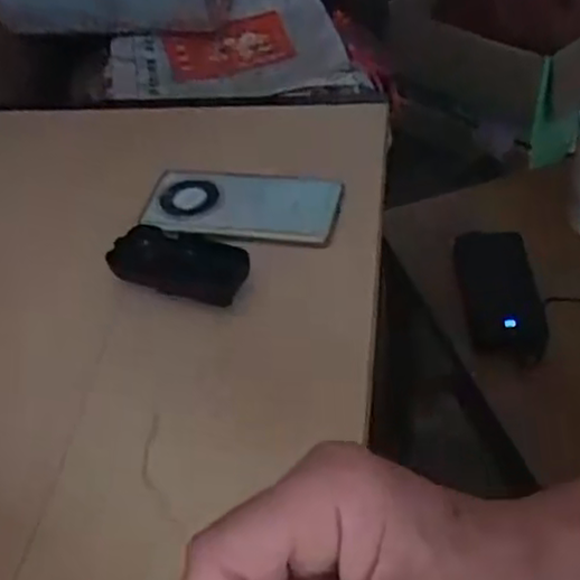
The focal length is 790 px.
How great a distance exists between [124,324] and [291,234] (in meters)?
0.158

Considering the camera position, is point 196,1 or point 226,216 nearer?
point 226,216

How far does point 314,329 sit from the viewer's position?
593 millimetres

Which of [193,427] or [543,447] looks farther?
[543,447]

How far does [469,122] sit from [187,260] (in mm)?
1032

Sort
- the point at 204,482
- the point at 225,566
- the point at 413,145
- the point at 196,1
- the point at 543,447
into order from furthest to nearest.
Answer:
the point at 413,145 → the point at 196,1 → the point at 543,447 → the point at 204,482 → the point at 225,566

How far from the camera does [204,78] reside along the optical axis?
1153mm

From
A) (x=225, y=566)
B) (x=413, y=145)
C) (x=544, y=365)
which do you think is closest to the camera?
(x=225, y=566)

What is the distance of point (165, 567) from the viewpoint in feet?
1.769

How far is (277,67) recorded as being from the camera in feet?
3.876

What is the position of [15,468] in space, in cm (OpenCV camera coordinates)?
(-18.0, 11.7, 51.4)

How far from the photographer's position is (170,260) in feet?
2.004

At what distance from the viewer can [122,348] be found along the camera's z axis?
551 mm

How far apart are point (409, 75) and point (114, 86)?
53.7cm

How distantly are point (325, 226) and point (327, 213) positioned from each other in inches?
0.44

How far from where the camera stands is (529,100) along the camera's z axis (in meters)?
1.517

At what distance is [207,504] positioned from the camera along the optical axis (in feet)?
1.677

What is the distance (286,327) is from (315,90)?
1.867ft

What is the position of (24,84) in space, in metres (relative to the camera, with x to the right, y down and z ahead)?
(-0.412, -0.318, 1.221)

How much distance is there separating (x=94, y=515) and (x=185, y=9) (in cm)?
83.2

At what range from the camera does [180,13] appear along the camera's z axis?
1.155m

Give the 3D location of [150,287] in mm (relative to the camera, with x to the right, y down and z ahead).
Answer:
(-105, -2, 591)

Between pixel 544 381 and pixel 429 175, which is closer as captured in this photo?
pixel 544 381
